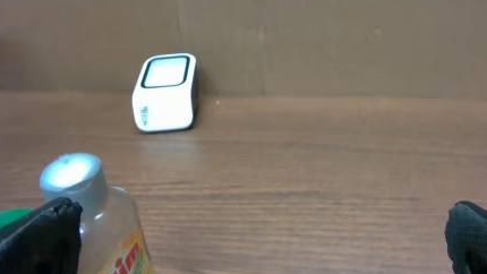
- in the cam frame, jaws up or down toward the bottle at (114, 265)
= down
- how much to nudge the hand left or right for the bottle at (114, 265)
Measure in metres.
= left 0.091
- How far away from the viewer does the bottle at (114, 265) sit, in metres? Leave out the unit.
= 0.209
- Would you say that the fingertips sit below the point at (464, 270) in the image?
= no
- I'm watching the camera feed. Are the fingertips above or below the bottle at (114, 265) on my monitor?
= above
